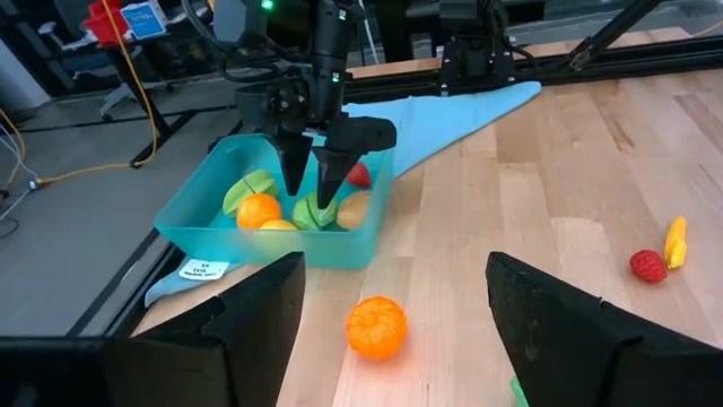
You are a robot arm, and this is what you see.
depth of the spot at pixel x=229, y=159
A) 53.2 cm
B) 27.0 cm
A
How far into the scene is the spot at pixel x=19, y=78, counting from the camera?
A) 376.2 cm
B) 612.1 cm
A
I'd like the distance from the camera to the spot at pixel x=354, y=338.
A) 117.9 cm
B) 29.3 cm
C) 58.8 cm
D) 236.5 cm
B
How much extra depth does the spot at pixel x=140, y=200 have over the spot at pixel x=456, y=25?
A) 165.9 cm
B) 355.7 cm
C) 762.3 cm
A
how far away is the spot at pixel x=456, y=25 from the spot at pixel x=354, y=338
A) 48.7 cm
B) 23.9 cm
A
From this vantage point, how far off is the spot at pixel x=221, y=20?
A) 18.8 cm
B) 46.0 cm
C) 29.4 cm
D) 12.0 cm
C
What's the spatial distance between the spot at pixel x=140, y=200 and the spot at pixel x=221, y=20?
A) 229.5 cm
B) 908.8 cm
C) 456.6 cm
A
